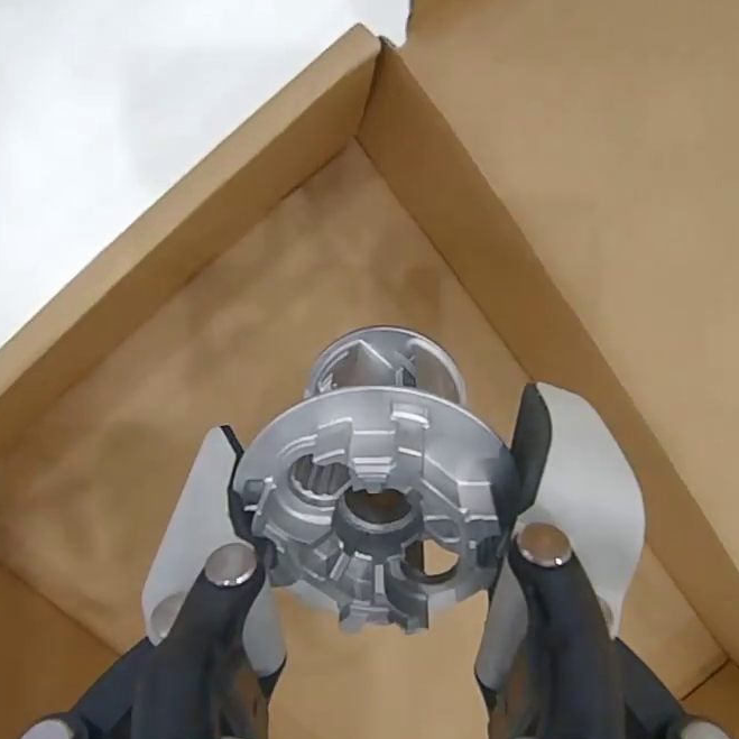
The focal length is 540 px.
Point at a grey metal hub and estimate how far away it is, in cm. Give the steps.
Position in the image: (380, 463)
Opposite edges: (276, 550), (481, 420)
Span in the image = sqrt((481 - 276)**2 + (550 - 420)**2) = 243 px
Physical span ~ 4.9 cm
Depth = focal length * physical span / span in the image = 540 * 4.9 / 243 = 10.9 cm
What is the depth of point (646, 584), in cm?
25.6
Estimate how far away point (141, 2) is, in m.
0.175
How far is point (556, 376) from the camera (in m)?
0.194
